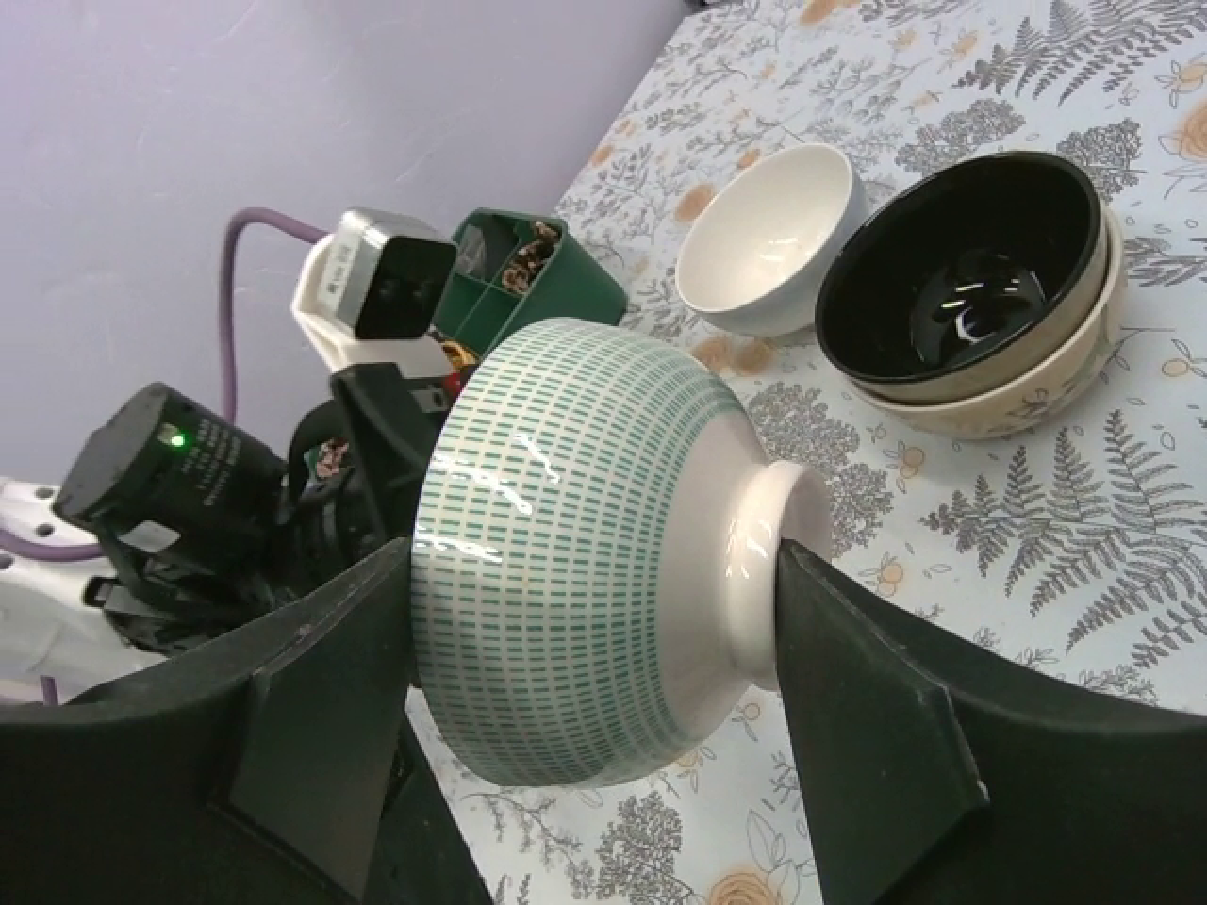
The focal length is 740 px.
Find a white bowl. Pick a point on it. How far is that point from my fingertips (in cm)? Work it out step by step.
Where the fingertips would meet: at (597, 556), depth ≈ 14.9 cm
White bowl: at (760, 249), depth ≈ 46.9 cm
Forward = object depth − fingertip depth = 46.9 − 14.9 = 32.0 cm
Right of the fingertips ≈ 10.1 cm
Down from the fingertips ≈ -15.3 cm
Straight-line distance = √(forward² + right² + down²) = √(32.0² + 10.1² + (-15.3)²) = 36.9 cm
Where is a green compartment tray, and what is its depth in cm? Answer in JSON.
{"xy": [479, 312], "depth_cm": 64.4}
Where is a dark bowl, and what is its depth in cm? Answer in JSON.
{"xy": [974, 272], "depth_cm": 32.5}
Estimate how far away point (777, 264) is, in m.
0.467
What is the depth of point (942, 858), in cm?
7.4
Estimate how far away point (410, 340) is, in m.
0.279
